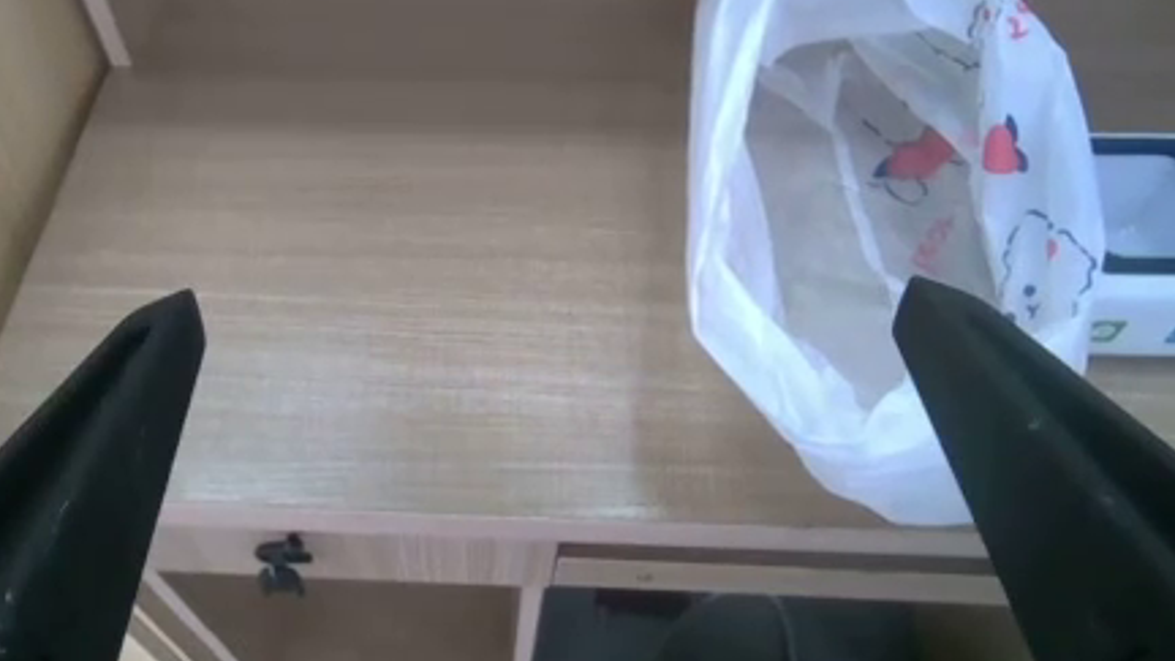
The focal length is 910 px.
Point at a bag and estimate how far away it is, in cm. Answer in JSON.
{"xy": [888, 150], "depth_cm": 58.0}
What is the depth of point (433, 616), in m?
1.019
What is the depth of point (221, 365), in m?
0.498
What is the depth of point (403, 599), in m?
1.028
